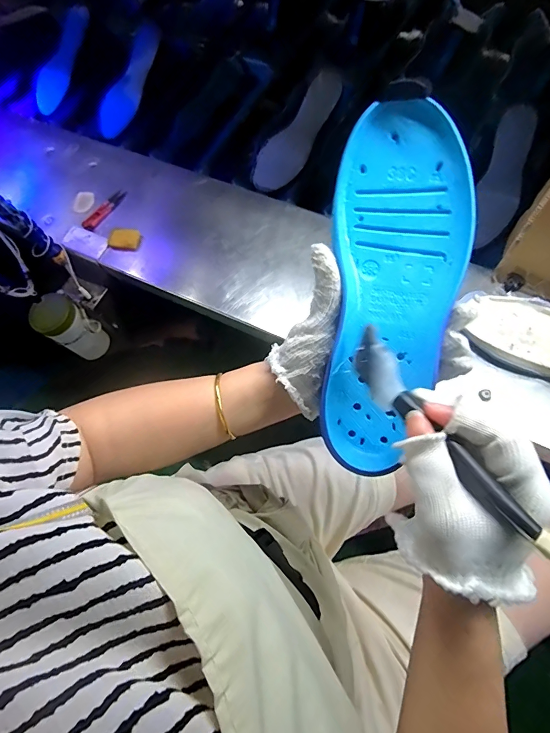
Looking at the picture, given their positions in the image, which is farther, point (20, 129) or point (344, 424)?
point (20, 129)

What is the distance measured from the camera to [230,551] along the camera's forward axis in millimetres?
226

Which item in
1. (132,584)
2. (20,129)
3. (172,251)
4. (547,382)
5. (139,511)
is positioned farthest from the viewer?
(20,129)

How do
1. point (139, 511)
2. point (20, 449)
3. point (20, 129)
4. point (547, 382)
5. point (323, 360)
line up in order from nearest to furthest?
1. point (139, 511)
2. point (20, 449)
3. point (323, 360)
4. point (547, 382)
5. point (20, 129)

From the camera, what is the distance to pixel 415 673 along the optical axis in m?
0.257

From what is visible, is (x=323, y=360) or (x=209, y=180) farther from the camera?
(x=209, y=180)

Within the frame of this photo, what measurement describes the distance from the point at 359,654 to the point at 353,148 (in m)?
0.462

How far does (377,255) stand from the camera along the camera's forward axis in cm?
29.7

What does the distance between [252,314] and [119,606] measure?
0.478 meters

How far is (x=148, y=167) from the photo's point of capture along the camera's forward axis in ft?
2.475

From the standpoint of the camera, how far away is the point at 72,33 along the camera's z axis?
0.870 metres

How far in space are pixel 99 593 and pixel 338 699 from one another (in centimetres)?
15.0

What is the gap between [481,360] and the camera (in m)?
0.546

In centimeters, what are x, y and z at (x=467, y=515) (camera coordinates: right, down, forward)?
(10.4, 8.0, 21.3)

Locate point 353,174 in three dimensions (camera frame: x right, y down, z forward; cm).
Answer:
(5.8, -14.2, 28.8)

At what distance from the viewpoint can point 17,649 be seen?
158mm

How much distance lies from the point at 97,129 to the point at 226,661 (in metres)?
0.991

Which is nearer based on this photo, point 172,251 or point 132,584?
point 132,584

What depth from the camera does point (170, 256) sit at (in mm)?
671

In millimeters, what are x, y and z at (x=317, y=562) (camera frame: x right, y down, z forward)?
(42, 194, 391)

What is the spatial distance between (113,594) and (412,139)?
1.070ft

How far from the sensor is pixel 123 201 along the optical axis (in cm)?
71.9

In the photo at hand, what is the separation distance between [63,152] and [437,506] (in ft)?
2.967
